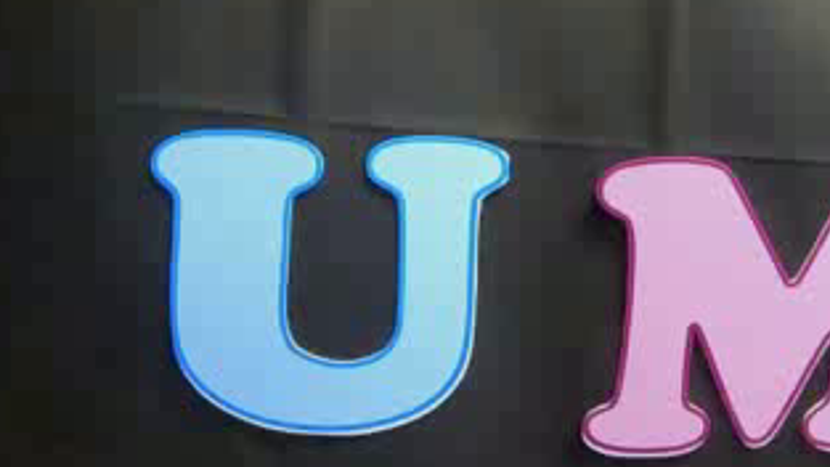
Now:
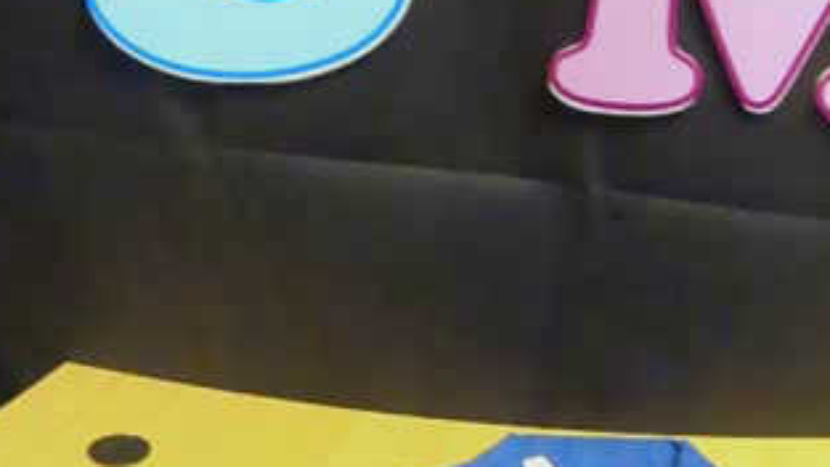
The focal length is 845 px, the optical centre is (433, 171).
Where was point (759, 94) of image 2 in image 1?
[756, 432]
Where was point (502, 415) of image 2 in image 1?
out of view
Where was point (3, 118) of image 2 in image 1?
[80, 438]
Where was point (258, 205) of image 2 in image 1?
out of view
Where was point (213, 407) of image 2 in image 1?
out of view
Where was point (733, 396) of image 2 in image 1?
out of view
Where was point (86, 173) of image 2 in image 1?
out of view
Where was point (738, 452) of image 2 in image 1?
out of view
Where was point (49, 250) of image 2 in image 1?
out of view
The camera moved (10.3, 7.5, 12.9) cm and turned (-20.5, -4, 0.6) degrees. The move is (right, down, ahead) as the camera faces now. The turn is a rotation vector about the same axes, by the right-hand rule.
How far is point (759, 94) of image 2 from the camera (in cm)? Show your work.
Match in image 1: (756, 432)
Lens distortion: too large to triangulate
Estimated depth ~ 64.2 cm
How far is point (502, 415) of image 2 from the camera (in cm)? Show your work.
Match in image 1: out of view, so can't triangulate
Estimated depth ~ 76.7 cm
